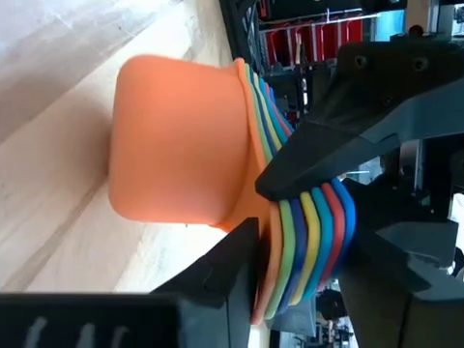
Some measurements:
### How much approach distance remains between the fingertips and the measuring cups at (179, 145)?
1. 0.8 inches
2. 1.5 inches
1

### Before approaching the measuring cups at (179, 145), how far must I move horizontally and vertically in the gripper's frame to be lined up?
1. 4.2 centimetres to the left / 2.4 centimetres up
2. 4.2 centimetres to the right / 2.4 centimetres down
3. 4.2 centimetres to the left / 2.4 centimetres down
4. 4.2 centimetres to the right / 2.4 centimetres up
1

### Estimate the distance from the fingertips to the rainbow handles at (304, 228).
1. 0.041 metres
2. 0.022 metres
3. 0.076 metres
2

